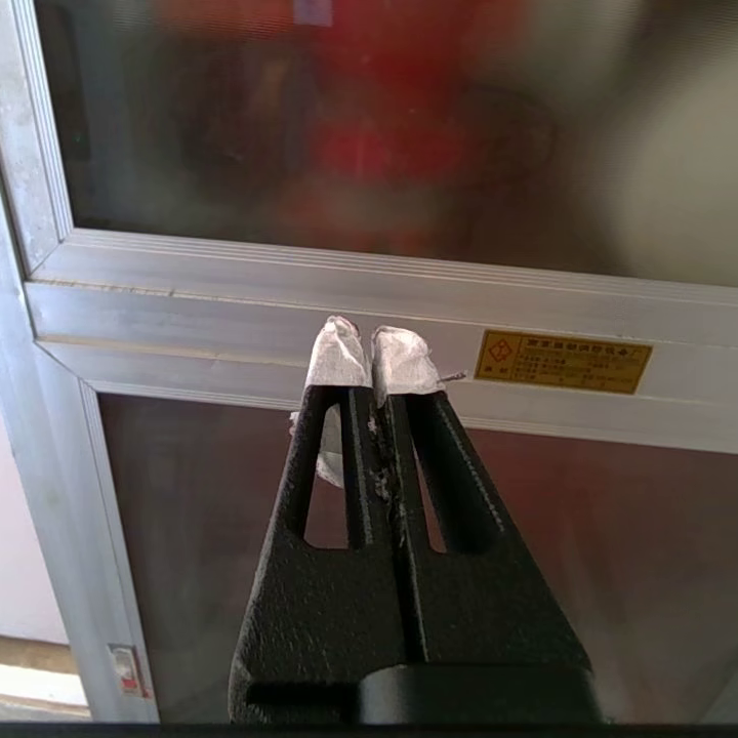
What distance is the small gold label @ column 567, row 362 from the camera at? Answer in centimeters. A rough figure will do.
36
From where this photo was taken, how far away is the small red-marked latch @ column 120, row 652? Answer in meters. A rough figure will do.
0.59
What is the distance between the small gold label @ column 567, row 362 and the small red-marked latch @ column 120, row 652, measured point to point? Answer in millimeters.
461
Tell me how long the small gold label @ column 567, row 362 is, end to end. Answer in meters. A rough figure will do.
0.09
